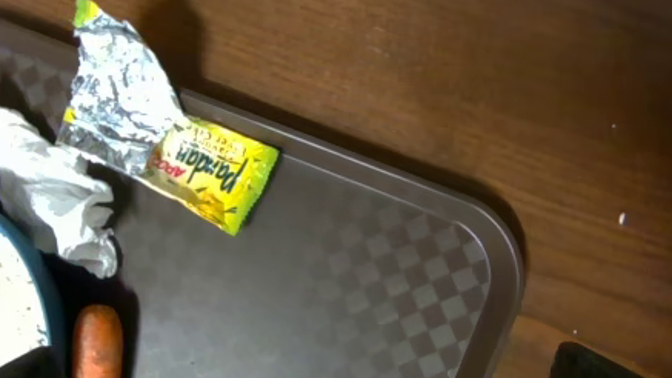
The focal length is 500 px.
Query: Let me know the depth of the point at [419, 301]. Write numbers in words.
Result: two hundred ninety-three millimetres
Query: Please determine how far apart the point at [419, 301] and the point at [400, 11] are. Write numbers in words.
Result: one hundred seventy-four millimetres
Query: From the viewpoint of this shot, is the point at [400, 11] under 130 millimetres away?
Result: no
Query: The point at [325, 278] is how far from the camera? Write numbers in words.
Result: two hundred ninety-six millimetres
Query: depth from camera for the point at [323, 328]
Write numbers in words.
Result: two hundred ninety-four millimetres
